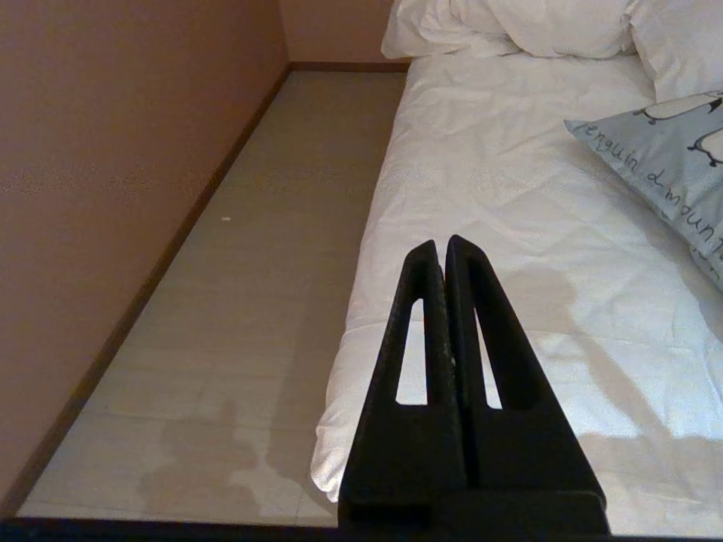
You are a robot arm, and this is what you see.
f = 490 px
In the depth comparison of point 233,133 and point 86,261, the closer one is point 86,261.
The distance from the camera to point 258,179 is 1.775 metres.
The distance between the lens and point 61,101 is 1.084 metres.
